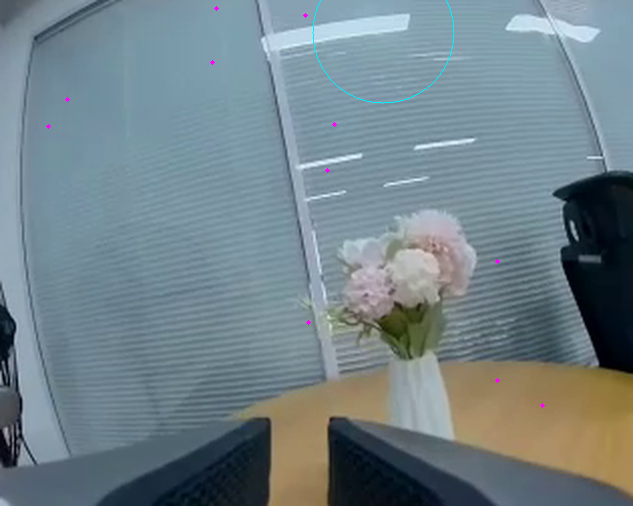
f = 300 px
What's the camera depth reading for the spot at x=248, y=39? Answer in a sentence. The spot at x=248, y=39 sits about 36.6 inches away.
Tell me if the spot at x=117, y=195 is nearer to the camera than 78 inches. Yep.
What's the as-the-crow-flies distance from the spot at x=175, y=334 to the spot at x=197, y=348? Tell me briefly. About 3.4 inches, straight-line.
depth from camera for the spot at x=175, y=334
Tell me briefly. Somewhere near 34.7 inches.
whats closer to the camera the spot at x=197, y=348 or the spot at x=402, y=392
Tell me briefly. The spot at x=402, y=392.
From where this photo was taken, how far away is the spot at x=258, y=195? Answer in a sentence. The camera is 35.4 inches from the spot at x=258, y=195.
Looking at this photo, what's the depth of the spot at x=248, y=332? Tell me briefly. Somewhere near 34.5 inches.
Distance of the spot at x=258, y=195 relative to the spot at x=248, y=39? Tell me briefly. 22.8 inches
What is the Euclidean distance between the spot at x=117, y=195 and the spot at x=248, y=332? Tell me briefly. Roughly 25.3 inches.
